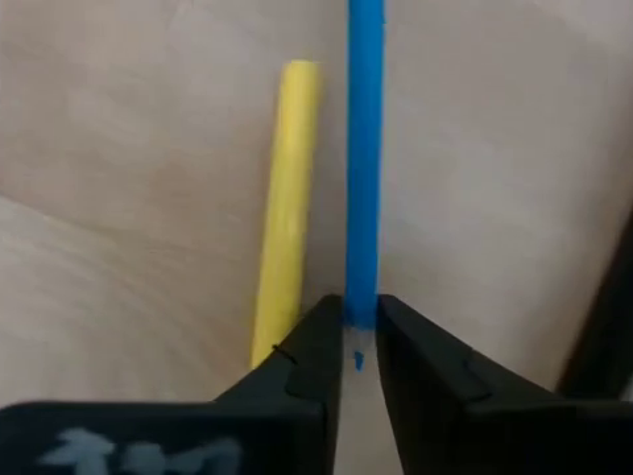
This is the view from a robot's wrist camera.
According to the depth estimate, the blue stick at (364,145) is 0.084 m from the camera.
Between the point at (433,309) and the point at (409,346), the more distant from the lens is the point at (433,309).
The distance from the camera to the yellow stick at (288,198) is 0.093 m.
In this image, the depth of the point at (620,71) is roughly 0.110 m.
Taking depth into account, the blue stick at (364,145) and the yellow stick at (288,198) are 0.021 m apart.
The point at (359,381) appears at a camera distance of 0.108 m.
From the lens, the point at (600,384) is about 0.108 m away.
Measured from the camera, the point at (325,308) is 0.094 m away.
